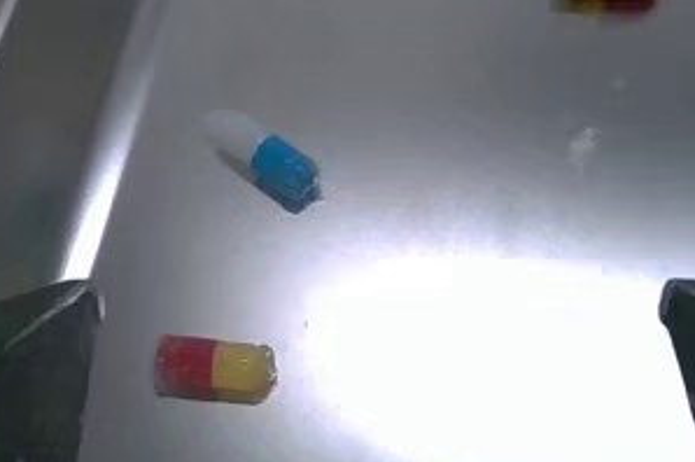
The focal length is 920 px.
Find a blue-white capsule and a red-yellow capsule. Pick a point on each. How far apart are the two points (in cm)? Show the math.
Blue-white capsule: pixel (264, 159), depth ≈ 16.7 cm
Red-yellow capsule: pixel (215, 365), depth ≈ 15.2 cm
Gap in the image plane ≈ 3.6 cm
Depth gap = 16.7 − 15.2 = 1.5 cm
Total distance = √(gap in the image plane² + depth gap²) = √(3.6² + 1.5²) = 3.9 cm
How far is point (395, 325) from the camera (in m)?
0.16
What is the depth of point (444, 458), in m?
0.15
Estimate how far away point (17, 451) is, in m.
0.07
